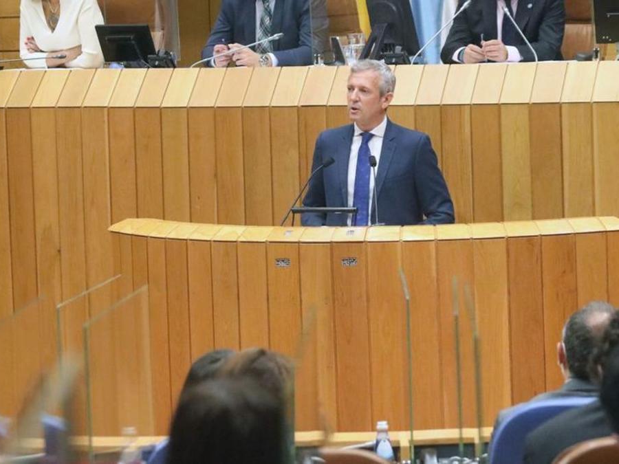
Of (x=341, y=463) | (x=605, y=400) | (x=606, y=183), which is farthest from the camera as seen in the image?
(x=606, y=183)

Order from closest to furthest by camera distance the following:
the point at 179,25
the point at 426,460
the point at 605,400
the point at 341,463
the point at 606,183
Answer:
the point at 605,400
the point at 341,463
the point at 426,460
the point at 606,183
the point at 179,25

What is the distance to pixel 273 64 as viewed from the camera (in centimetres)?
1428

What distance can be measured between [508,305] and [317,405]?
378 centimetres

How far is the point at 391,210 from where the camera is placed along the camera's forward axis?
1220 cm

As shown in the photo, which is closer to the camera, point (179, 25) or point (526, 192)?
point (526, 192)

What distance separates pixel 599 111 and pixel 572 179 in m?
0.32

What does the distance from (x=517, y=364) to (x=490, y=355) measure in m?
0.11

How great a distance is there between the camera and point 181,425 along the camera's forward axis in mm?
3928

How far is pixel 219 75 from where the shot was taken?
1374cm

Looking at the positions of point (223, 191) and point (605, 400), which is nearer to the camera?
point (605, 400)

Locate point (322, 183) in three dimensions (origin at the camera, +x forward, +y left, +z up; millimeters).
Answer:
(12414, -56, 200)

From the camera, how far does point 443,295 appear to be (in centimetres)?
1008

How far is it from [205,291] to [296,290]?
34 centimetres

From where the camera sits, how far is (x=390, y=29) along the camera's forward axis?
567 inches

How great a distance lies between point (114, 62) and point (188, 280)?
450 centimetres

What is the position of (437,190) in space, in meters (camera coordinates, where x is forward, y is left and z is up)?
(12.18, -0.52, 0.17)

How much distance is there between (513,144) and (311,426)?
708 cm

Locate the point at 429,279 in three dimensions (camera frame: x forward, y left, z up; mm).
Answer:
(10110, -406, -161)

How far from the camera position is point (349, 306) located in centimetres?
1006

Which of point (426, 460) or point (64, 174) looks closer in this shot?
point (426, 460)

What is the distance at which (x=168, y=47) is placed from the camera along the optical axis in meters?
15.7

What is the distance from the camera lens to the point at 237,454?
3834mm
